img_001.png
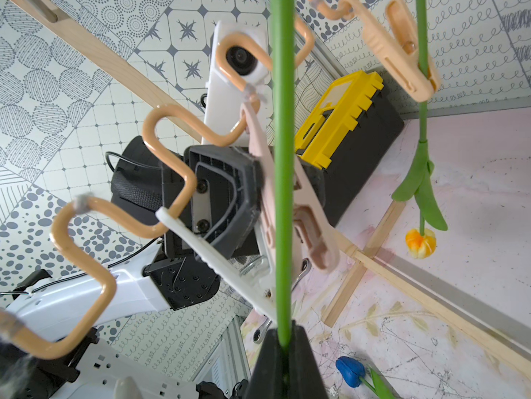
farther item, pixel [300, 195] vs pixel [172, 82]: Pixel [172, 82]
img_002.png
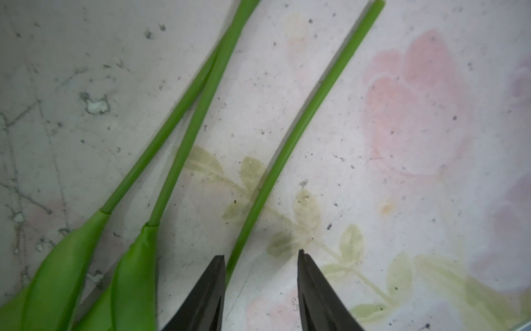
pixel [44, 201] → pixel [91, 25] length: 0.083 metres
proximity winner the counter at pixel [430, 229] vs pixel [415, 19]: Pixel [415, 19]
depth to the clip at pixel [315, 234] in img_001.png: 0.087 metres
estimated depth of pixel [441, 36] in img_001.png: 0.428 metres
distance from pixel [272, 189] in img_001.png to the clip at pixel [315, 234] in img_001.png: 0.022 metres
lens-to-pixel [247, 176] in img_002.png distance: 0.095 metres
